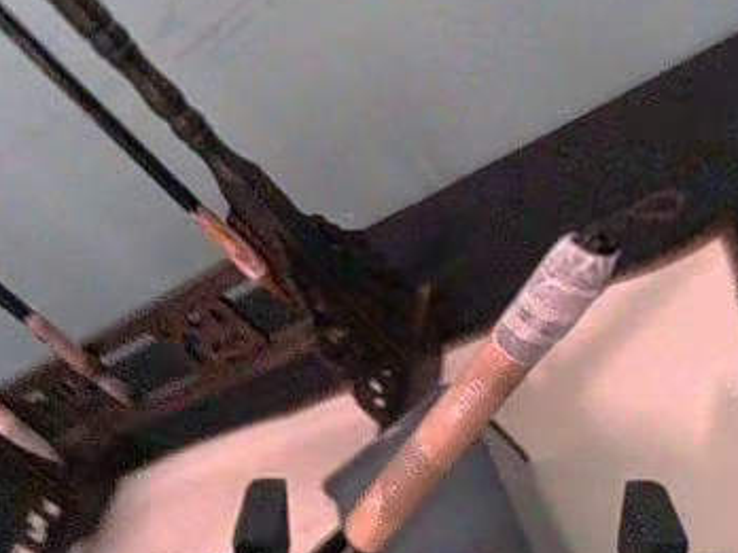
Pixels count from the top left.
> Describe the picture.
A slanted orange-pink stick with a whitish wrapped end is in front of a dark, ornate-looking frame with thin dark rods, with pale surfaces behind and two dark gripper tips at the bottom edge.
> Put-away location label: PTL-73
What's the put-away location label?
The put-away location label is PTL-73.
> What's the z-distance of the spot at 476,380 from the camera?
Approx. 20.3 centimetres.
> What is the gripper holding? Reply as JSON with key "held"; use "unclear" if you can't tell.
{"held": "unclear"}
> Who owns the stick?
I can't tell who owns it from the photo.
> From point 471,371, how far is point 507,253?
Approx. 22.9 centimetres.
